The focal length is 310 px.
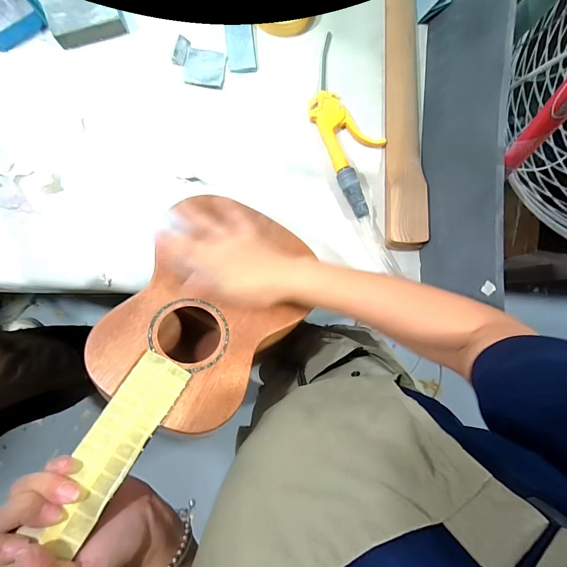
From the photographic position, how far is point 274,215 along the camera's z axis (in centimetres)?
48.3

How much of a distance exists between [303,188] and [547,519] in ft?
1.440

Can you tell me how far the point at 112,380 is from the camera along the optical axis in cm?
26.6

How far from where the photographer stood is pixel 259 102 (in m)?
0.484

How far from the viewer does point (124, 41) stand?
471 millimetres

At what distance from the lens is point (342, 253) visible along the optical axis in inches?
18.81

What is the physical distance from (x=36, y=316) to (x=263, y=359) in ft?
2.768

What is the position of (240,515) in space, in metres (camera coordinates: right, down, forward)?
(-0.027, 0.143, 0.192)

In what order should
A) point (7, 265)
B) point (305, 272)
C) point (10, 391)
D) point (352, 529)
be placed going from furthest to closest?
point (10, 391) → point (7, 265) → point (305, 272) → point (352, 529)

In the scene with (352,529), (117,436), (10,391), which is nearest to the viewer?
(352,529)

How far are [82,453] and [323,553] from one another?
7.44 inches

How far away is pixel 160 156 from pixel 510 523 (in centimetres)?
52.1

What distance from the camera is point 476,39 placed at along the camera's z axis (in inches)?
16.39

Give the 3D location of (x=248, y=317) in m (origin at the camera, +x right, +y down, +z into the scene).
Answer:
(-0.037, 0.037, 0.335)

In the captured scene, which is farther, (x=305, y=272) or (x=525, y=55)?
(x=525, y=55)

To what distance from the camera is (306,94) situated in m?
0.482

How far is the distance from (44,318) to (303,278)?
4.011 ft

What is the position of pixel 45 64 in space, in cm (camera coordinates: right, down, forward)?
(-35.3, -32.4, 46.2)

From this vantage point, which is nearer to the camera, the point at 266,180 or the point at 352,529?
the point at 352,529

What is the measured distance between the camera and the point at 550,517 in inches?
4.82

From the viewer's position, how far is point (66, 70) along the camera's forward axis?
0.464 m

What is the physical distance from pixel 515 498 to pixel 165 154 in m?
0.515
